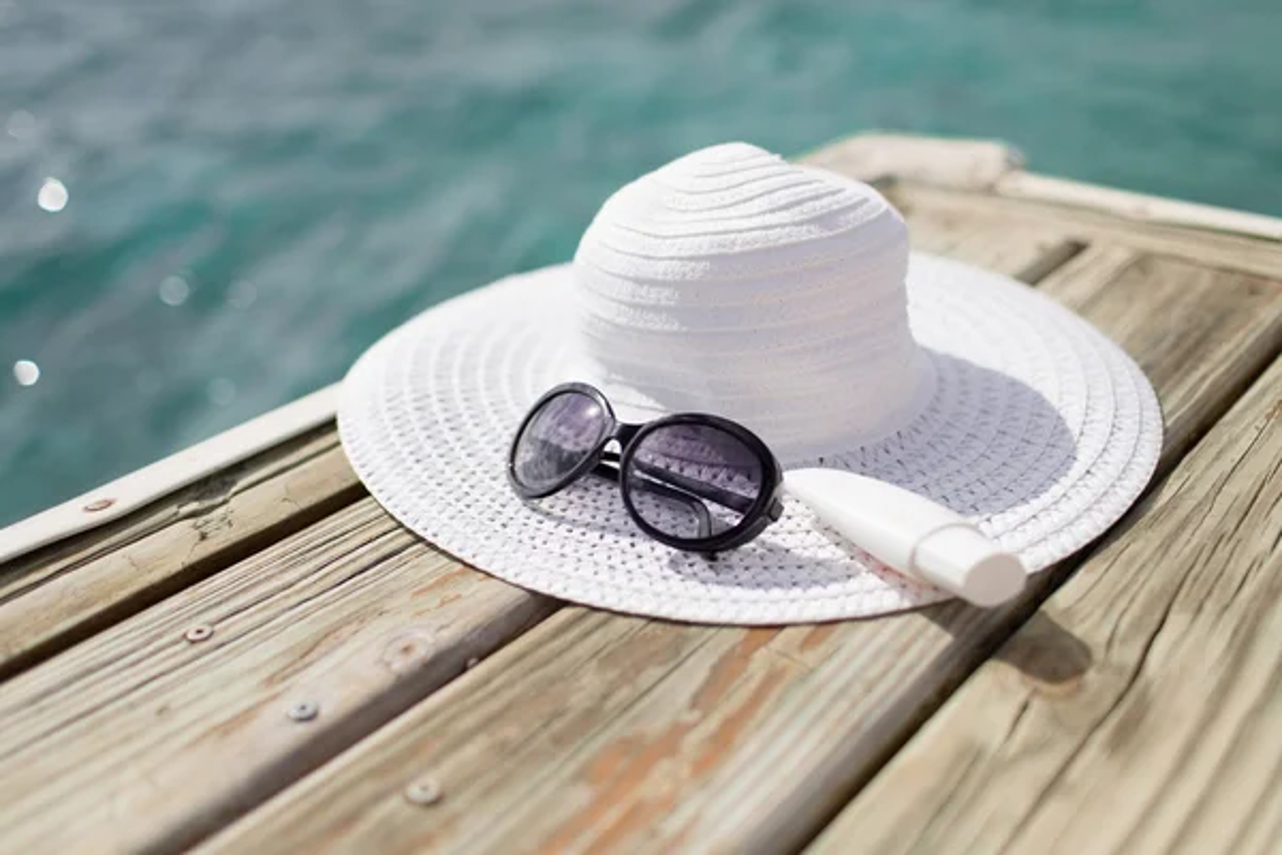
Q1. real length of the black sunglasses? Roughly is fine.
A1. It's 13 cm long.

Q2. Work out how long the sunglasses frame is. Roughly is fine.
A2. About 13 cm, I think.

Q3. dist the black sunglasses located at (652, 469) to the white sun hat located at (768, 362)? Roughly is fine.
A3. They're about 8 cm apart.

